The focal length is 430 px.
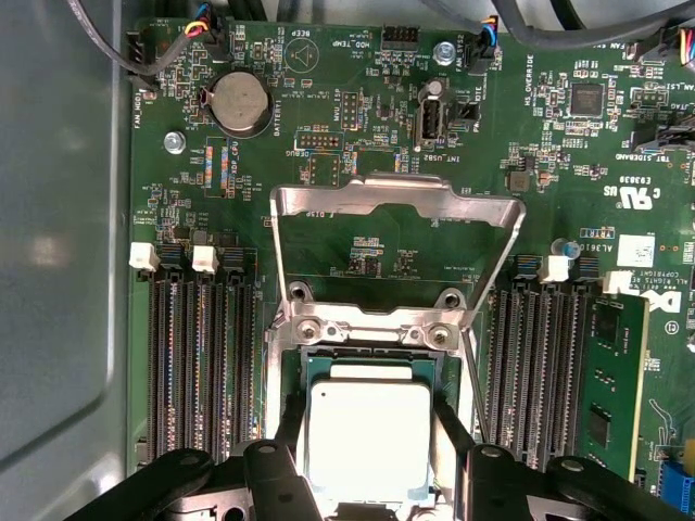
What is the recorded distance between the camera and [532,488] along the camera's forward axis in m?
0.09

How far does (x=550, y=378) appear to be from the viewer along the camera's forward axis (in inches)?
6.21

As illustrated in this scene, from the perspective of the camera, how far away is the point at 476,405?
16.0 cm

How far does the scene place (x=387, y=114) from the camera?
0.15 m

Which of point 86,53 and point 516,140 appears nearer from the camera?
point 86,53

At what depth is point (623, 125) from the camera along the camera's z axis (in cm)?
15.6

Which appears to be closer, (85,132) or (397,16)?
(85,132)

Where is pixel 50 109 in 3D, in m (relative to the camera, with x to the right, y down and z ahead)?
(-0.083, -0.045, 0.120)

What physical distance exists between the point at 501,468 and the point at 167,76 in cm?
16.4

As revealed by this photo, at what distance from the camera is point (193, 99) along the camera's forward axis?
0.16 metres

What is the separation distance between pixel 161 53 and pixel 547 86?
141 mm

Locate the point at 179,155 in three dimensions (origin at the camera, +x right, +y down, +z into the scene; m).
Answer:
(-0.061, -0.041, 0.157)

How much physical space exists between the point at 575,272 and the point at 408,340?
61 millimetres

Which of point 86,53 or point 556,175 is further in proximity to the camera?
point 556,175

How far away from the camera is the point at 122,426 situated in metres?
0.16

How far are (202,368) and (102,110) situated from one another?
0.317 feet

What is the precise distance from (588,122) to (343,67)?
0.299ft

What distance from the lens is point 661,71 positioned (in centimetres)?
15.4

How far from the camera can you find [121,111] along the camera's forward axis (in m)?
0.15

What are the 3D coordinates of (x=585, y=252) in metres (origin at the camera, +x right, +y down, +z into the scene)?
(0.089, -0.006, 0.159)

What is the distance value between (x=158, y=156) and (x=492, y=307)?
0.14m
